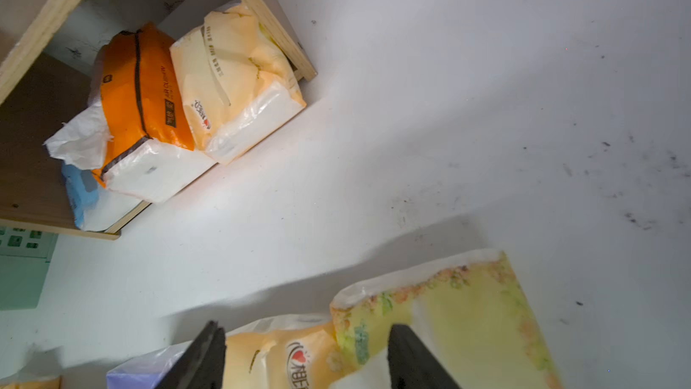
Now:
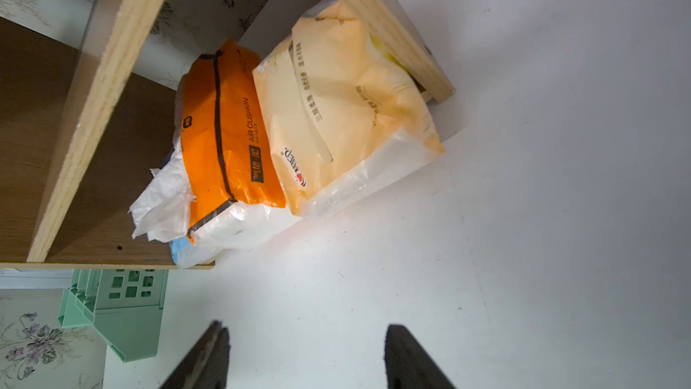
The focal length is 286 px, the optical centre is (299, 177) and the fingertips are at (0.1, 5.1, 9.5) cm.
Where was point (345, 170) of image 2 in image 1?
[239, 110]
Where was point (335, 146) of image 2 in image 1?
[232, 94]
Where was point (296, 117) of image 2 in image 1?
[204, 74]
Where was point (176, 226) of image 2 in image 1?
[93, 157]
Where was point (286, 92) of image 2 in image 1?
[197, 58]
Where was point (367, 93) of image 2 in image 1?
[255, 61]
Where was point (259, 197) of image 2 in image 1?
[171, 138]
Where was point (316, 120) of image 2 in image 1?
[219, 75]
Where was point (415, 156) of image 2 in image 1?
[287, 105]
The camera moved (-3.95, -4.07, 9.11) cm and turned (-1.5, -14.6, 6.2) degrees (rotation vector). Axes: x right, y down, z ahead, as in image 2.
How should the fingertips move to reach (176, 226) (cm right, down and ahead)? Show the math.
Same point in image 1: (93, 157)
Lens distortion: small, but non-square pixels can throw off triangulation
Depth: about 18.9 cm
Right of the camera: about -8.2 cm
Down from the camera: about 3.0 cm
Offset = (right, down, depth) - fingertips = (-8.2, 3.0, 18.9) - (0.1, 5.1, 9.5) = (-8.3, -2.1, 9.4) cm
Would closing now pinch that exact spot? no
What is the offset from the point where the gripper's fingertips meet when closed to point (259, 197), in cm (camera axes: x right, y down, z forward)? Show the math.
Same point in image 1: (171, 138)
Lens distortion: small, but non-square pixels can throw off triangulation
Depth: about 18.3 cm
Right of the camera = (x - centre x) * depth / focal length = (259 - 299) * 18.3 / 286 = -2.6 cm
Down from the camera = (y - centre y) * depth / focal length = (197 - 177) * 18.3 / 286 = 1.3 cm
Offset = (right, down, depth) - fingertips = (-2.6, 1.3, 18.3) - (0.1, 5.1, 9.5) = (-2.7, -3.8, 8.8) cm
Would closing now pinch that exact spot? no
